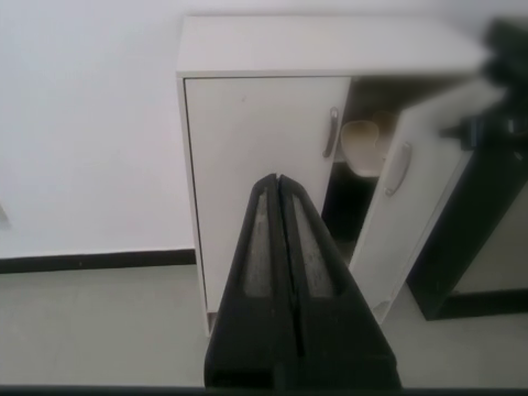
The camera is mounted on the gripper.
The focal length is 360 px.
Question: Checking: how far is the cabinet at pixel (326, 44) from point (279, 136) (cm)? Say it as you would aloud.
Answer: sixteen centimetres

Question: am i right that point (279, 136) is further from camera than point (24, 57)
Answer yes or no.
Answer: no

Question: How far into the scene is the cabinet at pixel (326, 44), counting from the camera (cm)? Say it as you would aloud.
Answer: fifty-six centimetres

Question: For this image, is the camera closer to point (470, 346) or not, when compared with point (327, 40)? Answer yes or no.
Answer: no

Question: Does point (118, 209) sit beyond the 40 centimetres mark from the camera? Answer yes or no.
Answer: yes

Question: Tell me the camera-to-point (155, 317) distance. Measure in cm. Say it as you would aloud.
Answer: one hundred one centimetres

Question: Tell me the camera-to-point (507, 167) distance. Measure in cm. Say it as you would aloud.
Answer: seventy-three centimetres

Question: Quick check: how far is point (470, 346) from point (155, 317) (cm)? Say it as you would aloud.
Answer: ninety centimetres

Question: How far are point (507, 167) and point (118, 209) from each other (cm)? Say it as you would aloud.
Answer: ninety-one centimetres

